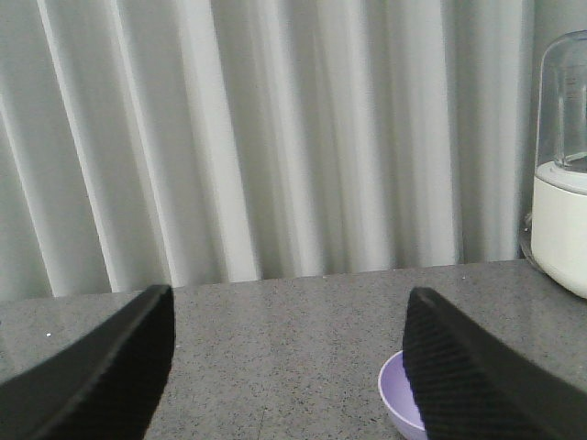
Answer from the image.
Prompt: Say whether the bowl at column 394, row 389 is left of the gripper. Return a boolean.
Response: false

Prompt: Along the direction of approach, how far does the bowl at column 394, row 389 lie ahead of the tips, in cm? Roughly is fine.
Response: 28 cm

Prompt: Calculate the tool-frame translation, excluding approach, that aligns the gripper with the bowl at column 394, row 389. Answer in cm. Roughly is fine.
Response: 11 cm right, then 28 cm down

